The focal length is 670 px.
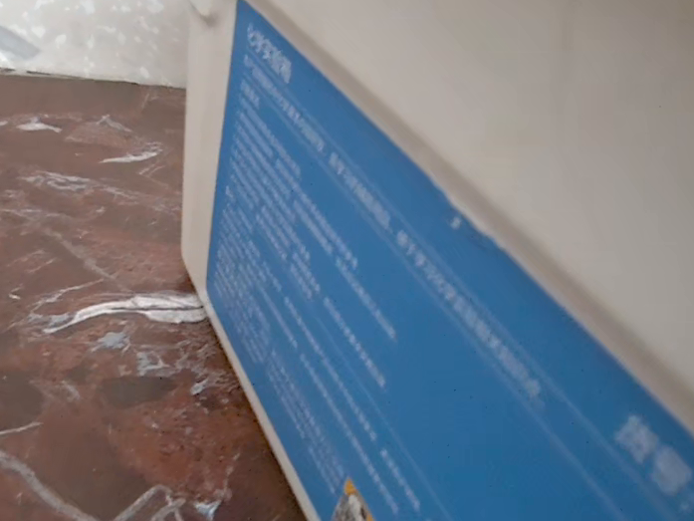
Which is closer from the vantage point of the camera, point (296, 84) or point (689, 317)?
point (689, 317)

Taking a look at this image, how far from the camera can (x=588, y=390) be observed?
0.110 m

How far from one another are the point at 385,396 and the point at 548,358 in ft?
0.157

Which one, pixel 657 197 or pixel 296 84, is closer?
pixel 657 197

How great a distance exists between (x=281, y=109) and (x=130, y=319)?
11.4 centimetres

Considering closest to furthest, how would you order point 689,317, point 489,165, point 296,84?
point 689,317
point 489,165
point 296,84

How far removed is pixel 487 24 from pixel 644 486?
2.51 inches

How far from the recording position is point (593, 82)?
10.2 centimetres

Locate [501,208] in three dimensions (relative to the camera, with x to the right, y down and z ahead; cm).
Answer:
(2.1, -0.7, 12.0)

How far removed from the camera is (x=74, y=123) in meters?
0.360

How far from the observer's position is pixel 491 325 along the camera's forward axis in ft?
0.410

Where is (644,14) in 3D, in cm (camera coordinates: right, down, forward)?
(3.0, -2.5, 9.5)

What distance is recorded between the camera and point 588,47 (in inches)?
4.03

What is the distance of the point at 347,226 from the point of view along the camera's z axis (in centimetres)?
16.0

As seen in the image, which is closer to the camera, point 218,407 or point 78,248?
point 218,407

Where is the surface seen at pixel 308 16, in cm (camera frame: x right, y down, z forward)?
(-1.0, -4.8, 15.8)

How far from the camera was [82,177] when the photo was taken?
0.322 metres

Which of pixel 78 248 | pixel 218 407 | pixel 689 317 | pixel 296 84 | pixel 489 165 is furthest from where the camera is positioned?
pixel 78 248

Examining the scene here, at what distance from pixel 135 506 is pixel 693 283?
0.505 ft

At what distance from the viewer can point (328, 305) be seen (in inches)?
6.84

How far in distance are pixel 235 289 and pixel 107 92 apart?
0.225 metres

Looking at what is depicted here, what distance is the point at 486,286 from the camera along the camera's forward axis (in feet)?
0.410
